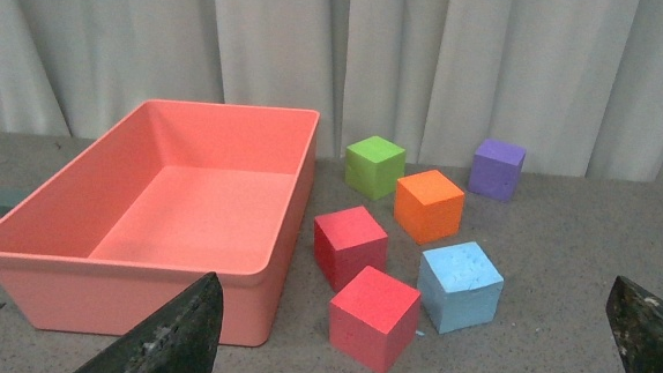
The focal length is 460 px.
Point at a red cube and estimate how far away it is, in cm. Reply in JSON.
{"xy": [373, 314], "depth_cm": 38.9}
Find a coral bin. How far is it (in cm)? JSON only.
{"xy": [193, 188], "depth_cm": 63.6}
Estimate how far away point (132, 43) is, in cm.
68.9
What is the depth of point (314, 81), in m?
0.69
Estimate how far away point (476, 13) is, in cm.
60.3
